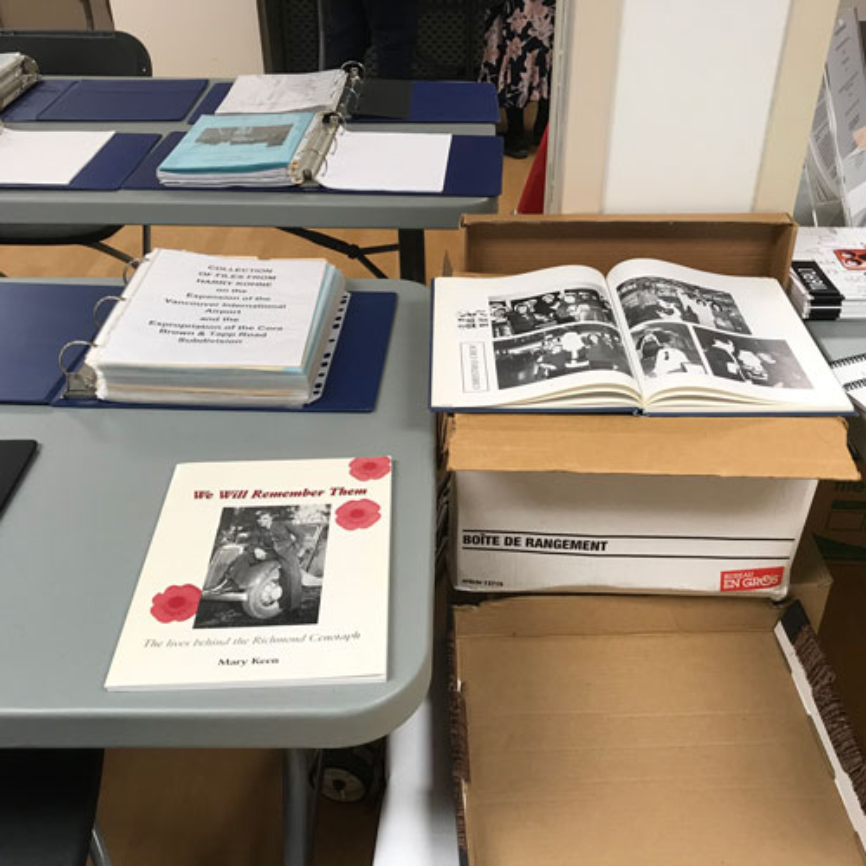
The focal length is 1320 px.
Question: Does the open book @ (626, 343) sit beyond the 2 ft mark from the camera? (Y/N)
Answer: Y.

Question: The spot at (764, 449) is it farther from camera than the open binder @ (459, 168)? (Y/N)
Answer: N.

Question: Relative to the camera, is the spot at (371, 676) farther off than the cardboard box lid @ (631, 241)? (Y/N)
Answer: N.

